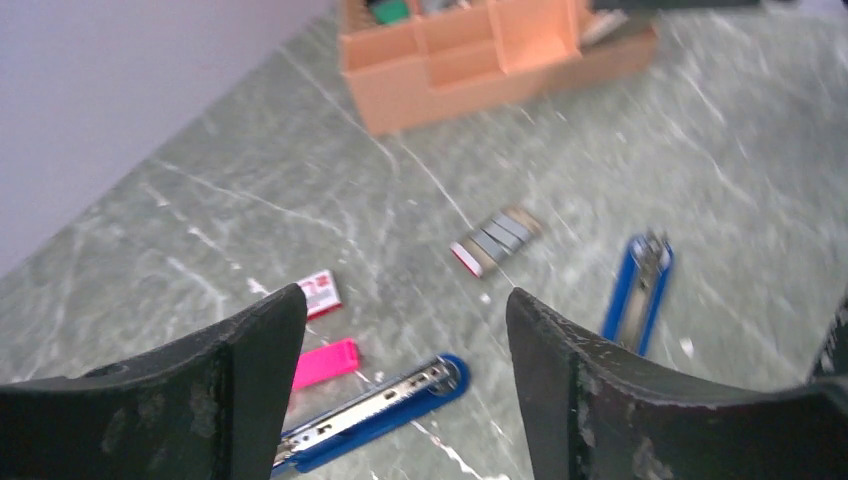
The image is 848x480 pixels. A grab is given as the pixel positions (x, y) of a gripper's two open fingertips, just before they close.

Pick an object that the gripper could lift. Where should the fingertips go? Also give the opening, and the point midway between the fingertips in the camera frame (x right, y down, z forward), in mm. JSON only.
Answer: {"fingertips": [[463, 273], [532, 212]], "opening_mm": 90, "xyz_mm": [70, 0, 403]}

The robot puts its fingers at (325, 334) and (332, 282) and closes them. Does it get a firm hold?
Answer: No

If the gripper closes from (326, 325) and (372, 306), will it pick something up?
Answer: No

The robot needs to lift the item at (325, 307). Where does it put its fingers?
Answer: [[304, 303], [348, 284]]

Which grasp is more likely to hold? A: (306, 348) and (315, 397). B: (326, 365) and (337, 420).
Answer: A

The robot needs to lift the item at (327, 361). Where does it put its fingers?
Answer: [[325, 340], [335, 391]]

